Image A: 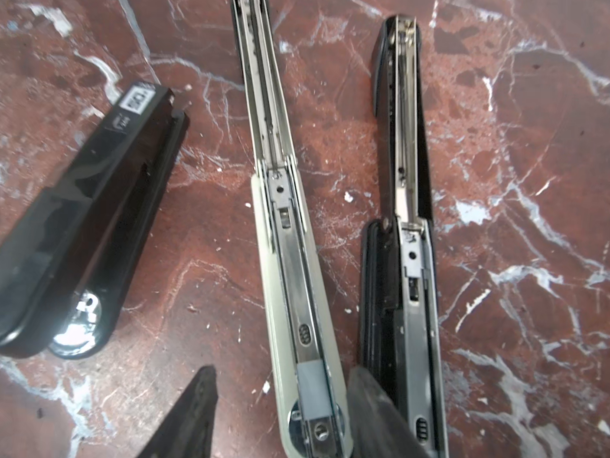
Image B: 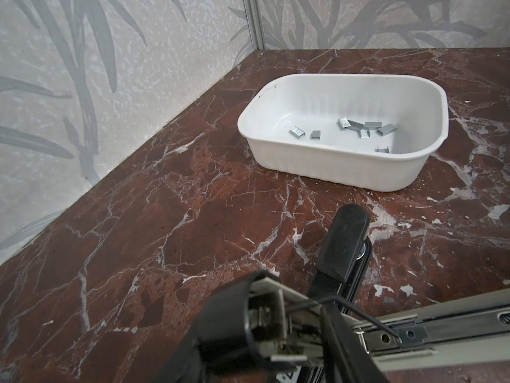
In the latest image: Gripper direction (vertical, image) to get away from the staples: down.
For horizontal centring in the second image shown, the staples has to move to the left.
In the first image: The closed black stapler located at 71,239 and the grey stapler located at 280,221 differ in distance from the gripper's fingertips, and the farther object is the closed black stapler.
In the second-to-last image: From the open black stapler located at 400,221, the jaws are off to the left as seen in the photo.
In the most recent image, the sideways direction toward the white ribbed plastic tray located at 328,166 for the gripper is right.
